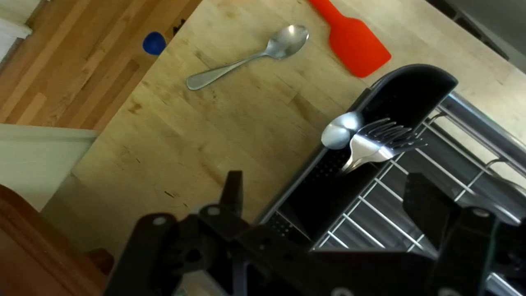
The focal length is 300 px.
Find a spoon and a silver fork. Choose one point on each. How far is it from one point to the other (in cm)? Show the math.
Spoon: at (346, 124), depth ≈ 27.6 cm
Silver fork: at (384, 139), depth ≈ 26.0 cm
Gap across the image ≈ 3.2 cm
Depth gap = 27.6 - 26.0 = 1.6 cm
Straight-line distance = √(gap across the image² + depth gap²) = √(3.2² + 1.6²) = 3.6 cm
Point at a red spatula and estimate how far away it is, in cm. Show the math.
Position in the image: (360, 50)
Opposite edges: (331, 45), (360, 20)
Apparent span = √((360 - 331)² + (45 - 20)²) = 38 px
Actual span ≈ 5.2 cm
Distance = focal length · actual span / apparent span = 300 · 5.2 / 38 = 41.1 cm
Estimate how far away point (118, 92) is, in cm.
144.3
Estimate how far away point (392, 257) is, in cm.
9.3
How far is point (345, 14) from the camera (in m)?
0.432
